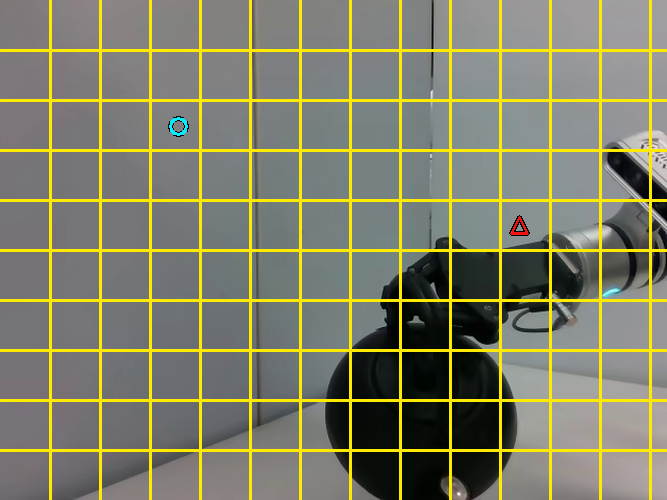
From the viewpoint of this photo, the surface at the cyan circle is 0.61 metres away.
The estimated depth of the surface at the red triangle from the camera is 0.94 metres.
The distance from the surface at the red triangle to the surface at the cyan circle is 0.54 metres.
